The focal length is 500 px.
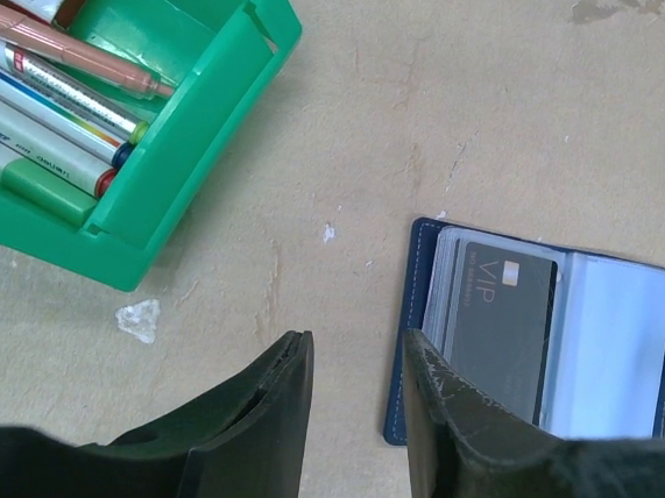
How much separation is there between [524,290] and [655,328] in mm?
79

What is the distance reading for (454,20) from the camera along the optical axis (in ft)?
0.81

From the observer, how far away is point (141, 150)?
0.554 feet

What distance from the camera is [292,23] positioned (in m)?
0.19

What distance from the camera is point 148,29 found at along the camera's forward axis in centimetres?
21.4

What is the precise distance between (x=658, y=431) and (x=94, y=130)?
0.30 m

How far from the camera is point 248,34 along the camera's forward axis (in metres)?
0.18

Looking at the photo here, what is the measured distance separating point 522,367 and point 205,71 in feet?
0.60

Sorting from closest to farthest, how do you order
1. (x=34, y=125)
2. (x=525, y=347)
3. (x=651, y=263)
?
(x=34, y=125) < (x=525, y=347) < (x=651, y=263)

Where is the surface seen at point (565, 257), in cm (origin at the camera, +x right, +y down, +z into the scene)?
(11.5, 0.4, 23.6)

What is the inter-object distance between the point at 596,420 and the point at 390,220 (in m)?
0.14

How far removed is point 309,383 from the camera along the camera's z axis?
0.14 meters

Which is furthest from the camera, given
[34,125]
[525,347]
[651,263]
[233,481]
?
[651,263]

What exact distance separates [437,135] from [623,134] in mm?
114

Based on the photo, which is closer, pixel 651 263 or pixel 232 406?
pixel 232 406

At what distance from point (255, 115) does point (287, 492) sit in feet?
0.53

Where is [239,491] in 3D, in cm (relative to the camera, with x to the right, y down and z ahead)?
(-1.3, 3.5, 7.3)

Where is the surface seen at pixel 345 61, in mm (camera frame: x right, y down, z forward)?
(6, -87, 233)

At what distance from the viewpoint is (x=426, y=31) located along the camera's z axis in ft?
0.80

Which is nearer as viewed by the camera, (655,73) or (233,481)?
(233,481)

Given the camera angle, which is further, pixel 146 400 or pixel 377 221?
pixel 377 221

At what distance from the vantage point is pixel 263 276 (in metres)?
0.22

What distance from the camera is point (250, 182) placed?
0.22 metres
